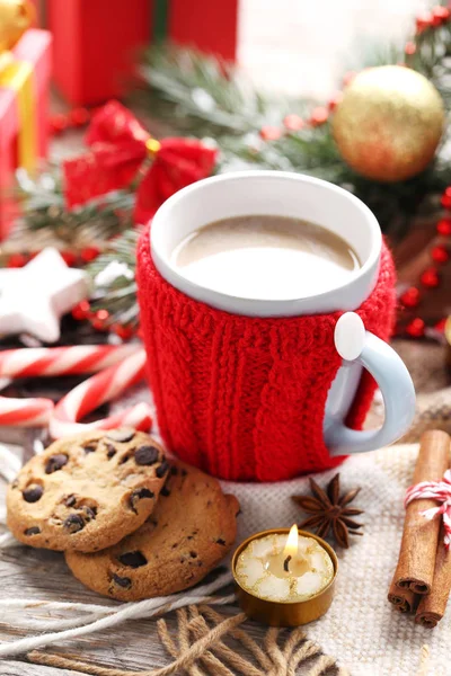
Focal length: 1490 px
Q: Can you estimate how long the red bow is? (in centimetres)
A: 7.1 cm.
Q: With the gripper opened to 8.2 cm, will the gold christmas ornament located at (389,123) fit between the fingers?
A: Yes.
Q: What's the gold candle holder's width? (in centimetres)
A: 3.6 cm.
